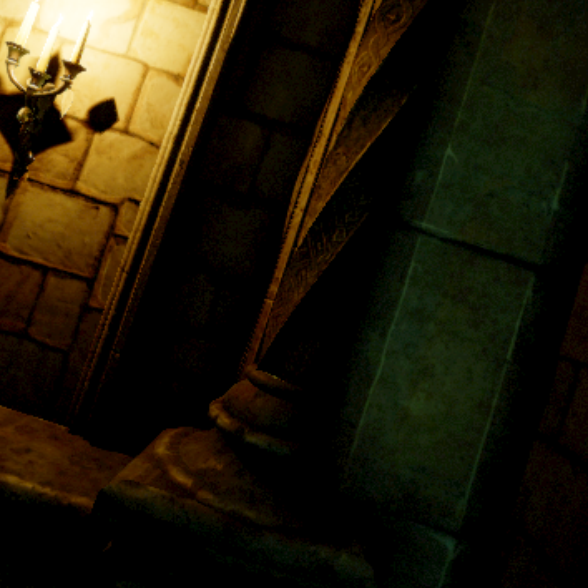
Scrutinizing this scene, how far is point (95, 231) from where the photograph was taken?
3236 millimetres

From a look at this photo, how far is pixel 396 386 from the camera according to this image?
7.73 feet

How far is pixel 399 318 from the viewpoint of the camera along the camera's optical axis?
92.3 inches

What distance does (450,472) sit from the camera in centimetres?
235

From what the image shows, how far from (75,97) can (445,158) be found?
2.26 metres

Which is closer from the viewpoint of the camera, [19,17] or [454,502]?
[454,502]

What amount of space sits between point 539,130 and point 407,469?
5.33 feet

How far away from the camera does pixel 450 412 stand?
2.35 metres

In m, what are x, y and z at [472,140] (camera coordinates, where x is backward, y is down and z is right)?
(-2.30, -0.70, 0.82)

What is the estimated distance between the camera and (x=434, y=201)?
2.32 m

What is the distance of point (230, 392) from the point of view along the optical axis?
2.66 meters

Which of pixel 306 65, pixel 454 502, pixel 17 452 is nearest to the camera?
pixel 454 502

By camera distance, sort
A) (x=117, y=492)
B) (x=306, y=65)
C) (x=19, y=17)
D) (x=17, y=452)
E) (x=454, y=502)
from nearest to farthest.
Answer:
(x=117, y=492) → (x=454, y=502) → (x=17, y=452) → (x=306, y=65) → (x=19, y=17)

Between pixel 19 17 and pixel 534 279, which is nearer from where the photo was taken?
pixel 534 279

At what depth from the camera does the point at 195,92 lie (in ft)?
9.68

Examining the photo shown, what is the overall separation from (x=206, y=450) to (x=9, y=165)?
2.08 meters

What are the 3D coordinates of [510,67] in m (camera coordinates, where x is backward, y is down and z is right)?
(-2.28, -1.04, 1.00)

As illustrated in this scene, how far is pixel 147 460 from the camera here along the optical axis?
249 centimetres

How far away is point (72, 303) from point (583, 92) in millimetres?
2955

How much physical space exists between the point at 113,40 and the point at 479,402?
290 cm

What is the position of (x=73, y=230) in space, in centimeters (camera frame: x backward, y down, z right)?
(-323, -39, -128)

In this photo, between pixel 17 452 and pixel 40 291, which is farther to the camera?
pixel 40 291

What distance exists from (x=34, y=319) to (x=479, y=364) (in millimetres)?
2521
